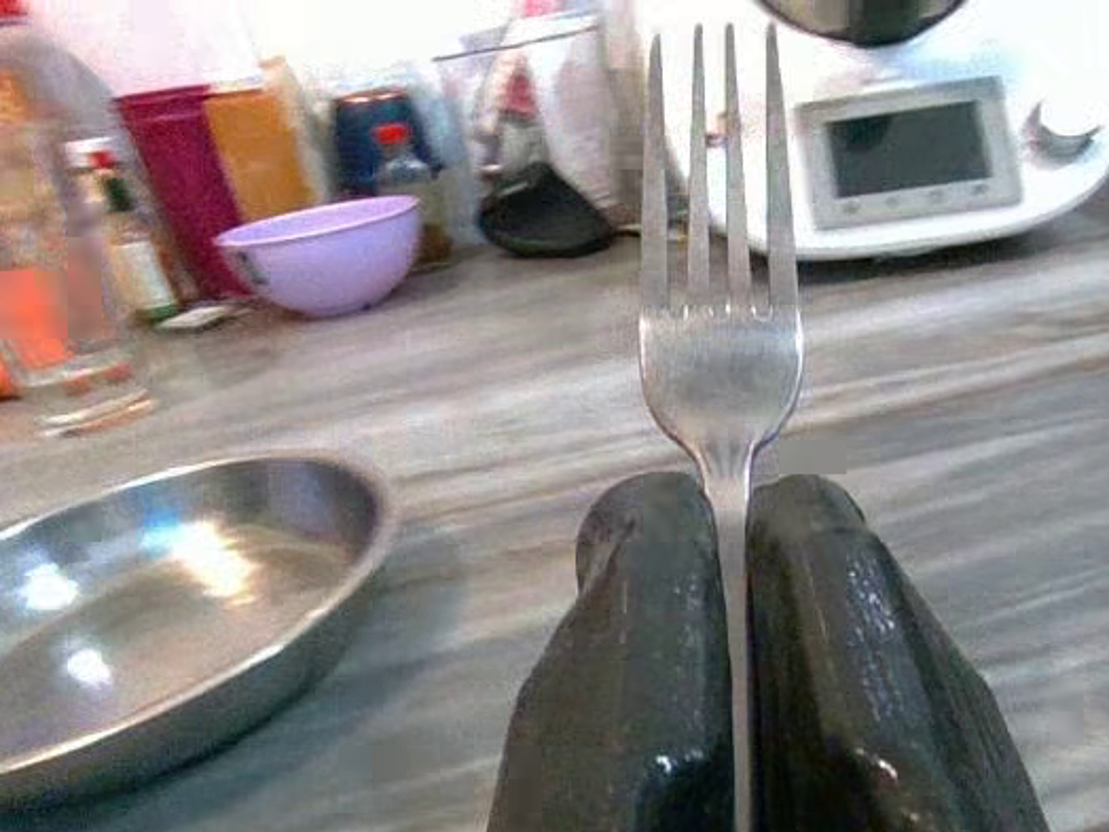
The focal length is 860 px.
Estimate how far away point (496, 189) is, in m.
0.685
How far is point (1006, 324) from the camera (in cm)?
39.6
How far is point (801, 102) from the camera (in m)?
0.499
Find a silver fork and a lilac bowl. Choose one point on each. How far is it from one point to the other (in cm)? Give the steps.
Silver fork: pixel (722, 360), depth ≈ 12.3 cm
Lilac bowl: pixel (331, 259), depth ≈ 57.8 cm
Offset in the image plane ≈ 27.7 cm
Depth offset = 57.8 − 12.3 = 45.5 cm
Straight-line distance = √(offset in the image plane² + depth offset²) = √(27.7² + 45.5²) = 53.3 cm
